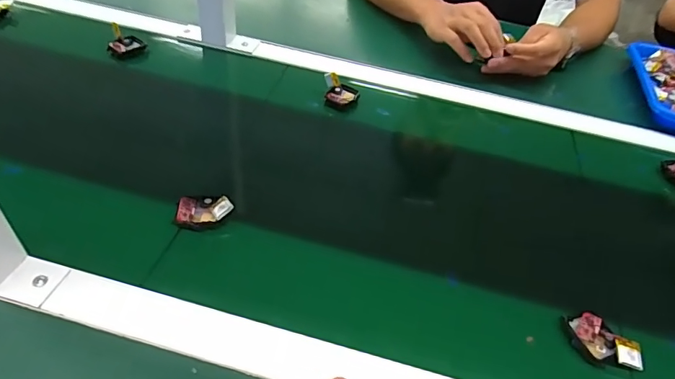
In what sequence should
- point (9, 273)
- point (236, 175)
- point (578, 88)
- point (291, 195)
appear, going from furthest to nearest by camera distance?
point (291, 195) > point (236, 175) > point (578, 88) > point (9, 273)

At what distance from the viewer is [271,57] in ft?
2.164

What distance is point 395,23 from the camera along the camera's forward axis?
32.11 inches

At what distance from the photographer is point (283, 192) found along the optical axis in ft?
3.126

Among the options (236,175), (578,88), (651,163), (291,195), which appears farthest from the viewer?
(291,195)

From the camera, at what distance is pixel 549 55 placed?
2.133ft

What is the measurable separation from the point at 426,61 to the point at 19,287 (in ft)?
2.188

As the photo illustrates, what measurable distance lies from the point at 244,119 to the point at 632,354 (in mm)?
734

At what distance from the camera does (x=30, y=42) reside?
2.272 feet

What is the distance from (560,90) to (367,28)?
356mm

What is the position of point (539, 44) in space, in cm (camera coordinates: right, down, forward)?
(28.9, -20.8, 64.0)

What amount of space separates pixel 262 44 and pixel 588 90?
20.32 inches

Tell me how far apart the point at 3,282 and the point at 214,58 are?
0.425 meters

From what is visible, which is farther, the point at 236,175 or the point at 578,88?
the point at 236,175

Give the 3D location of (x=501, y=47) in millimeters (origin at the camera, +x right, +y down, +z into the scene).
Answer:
(235, -203, 641)

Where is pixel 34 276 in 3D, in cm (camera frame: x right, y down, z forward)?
(-24.6, 7.0, 36.3)

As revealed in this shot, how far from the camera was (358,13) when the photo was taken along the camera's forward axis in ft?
2.792

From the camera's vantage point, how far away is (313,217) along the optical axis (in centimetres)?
96.3

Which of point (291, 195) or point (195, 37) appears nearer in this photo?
point (195, 37)

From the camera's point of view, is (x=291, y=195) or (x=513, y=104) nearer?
(x=513, y=104)

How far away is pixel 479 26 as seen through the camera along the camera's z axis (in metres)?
0.629

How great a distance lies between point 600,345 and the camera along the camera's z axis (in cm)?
37.1
